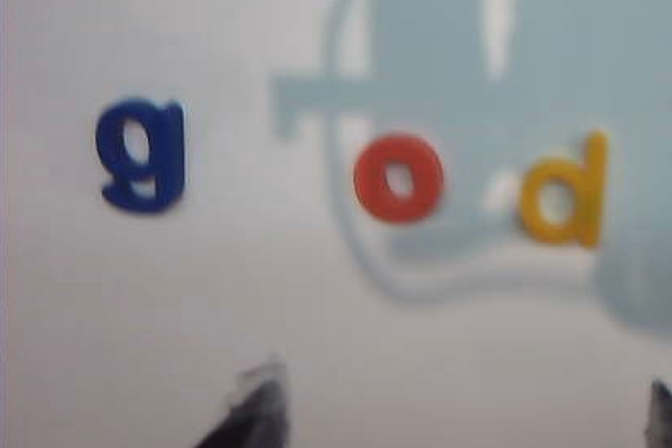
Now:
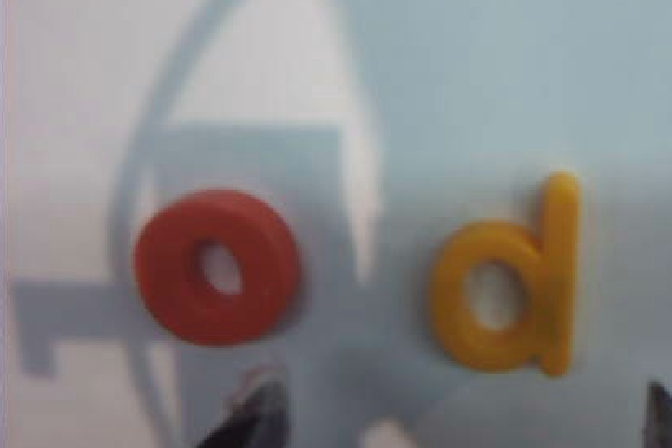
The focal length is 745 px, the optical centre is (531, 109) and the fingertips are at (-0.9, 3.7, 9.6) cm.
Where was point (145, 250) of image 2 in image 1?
[360, 165]
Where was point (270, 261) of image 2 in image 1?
[429, 175]
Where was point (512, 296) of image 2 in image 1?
[567, 201]
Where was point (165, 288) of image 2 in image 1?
[368, 187]
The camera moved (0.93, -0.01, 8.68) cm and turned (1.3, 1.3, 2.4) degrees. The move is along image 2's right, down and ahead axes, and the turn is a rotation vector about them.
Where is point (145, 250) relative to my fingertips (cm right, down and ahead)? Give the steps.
In image 1: (360, 165)
Lens distortion: small
Corrected for the turn = (360, 165) rotated by (-1.3, -1.3, -2.4) degrees = (345, 190)
Shift in x = 345 - 145 = 200 px
Pixels from centre = 345 - 531 = -186 px
Depth = (focal length * move right - pixels from centre * move ahead) / shift = (745 * 0.93 - (-186) * 8.68) / 200 = (692.85 - (-1614.48)) / 200 = 2307.33 / 200 = 11.5 cm
Right of the camera = (x - centre x) * depth / focal length = (145 - 531) * 11.5 / 745 = -6.0 cm
Down from the camera = (y - centre y) * depth / focal length = (250 - 109) * 11.5 / 745 = 2.2 cm
From the fingertips = (right, down, depth) - fingertips = (-6.0, 2.2, 11.5) - (-0.9, 3.7, 9.6) = (-5.1, -1.5, 1.9) cm
Between the fingers? no
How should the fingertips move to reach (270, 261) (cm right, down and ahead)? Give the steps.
In image 1: (429, 175)
Lens distortion: small
Corrected for the turn = (429, 175) rotated by (-1.3, -1.3, -2.4) degrees = (415, 197)
Shift in x = 415 - 270 = 145 px
Pixels from centre = 415 - 531 = -116 px
Depth = (focal length * move right - pixels from centre * move ahead) / shift = (745 * 0.93 - (-116) * 8.68) / 145 = (692.85 - (-1006.88)) / 145 = 1699.73 / 145 = 11.7 cm
Right of the camera = (x - centre x) * depth / focal length = (270 - 531) * 11.7 / 745 = -4.1 cm
Down from the camera = (y - centre y) * depth / focal length = (261 - 109) * 11.7 / 745 = 2.4 cm
From the fingertips = (right, down, depth) - fingertips = (-4.1, 2.4, 11.7) - (-0.9, 3.7, 9.6) = (-3.2, -1.3, 2.1) cm
Between the fingers? no
